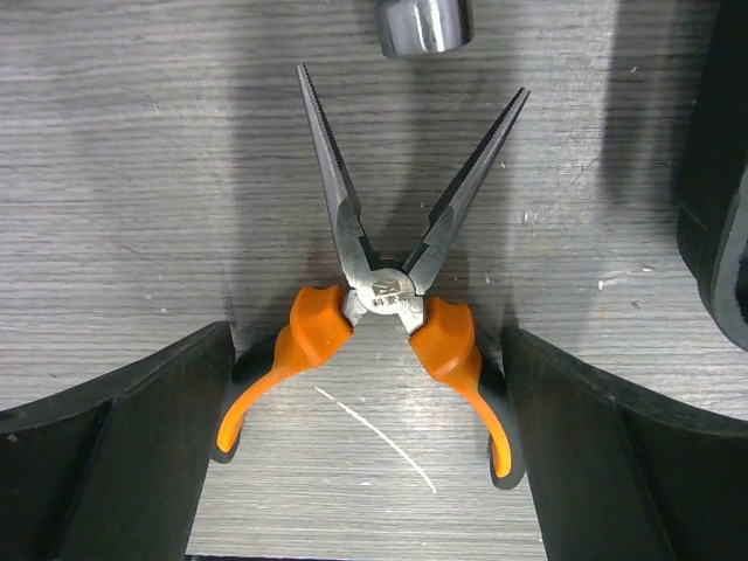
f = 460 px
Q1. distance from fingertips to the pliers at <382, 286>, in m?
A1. 0.034 meters.

